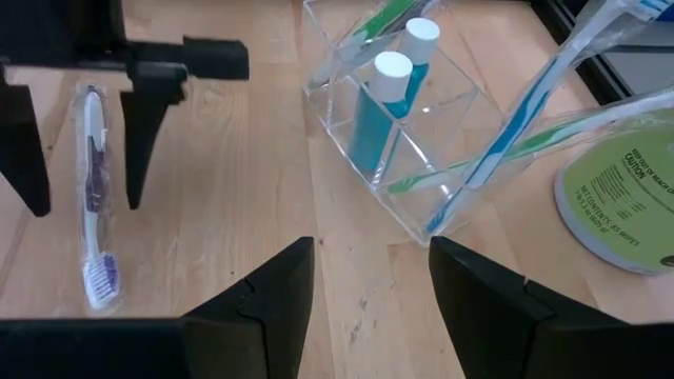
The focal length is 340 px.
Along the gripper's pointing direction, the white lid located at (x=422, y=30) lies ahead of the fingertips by 14 centimeters.
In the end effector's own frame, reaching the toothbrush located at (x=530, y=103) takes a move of 8 centimeters to the right, 4 centimeters up and 7 centimeters forward.
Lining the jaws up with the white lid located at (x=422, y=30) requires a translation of 4 centimeters to the right and 8 centimeters up.
